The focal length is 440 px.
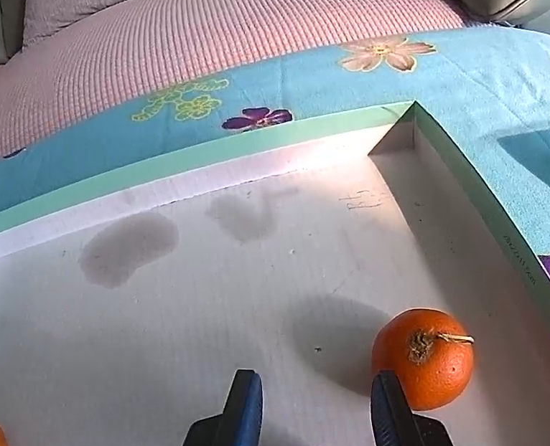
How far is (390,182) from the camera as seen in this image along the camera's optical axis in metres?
0.232

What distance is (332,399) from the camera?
15.4 cm

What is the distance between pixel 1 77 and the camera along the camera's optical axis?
568 mm

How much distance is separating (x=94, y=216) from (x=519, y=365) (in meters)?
0.236

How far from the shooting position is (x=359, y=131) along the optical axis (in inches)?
9.51

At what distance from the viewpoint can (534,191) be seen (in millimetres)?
204

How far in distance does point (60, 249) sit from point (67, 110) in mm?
234

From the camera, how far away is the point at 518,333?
0.503ft

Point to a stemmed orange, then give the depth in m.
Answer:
(424, 358), 0.128 m

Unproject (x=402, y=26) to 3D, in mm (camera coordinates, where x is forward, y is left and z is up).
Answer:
(423, -130, 212)

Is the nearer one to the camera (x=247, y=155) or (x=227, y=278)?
(x=227, y=278)

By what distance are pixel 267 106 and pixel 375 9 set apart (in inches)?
8.97

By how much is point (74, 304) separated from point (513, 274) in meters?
0.212

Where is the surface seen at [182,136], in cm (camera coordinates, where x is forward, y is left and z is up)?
(30.3, 6.5, 6.2)

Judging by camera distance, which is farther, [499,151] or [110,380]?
[499,151]

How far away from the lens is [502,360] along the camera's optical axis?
14.8cm

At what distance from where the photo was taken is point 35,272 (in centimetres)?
23.6

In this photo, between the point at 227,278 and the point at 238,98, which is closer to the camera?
the point at 227,278
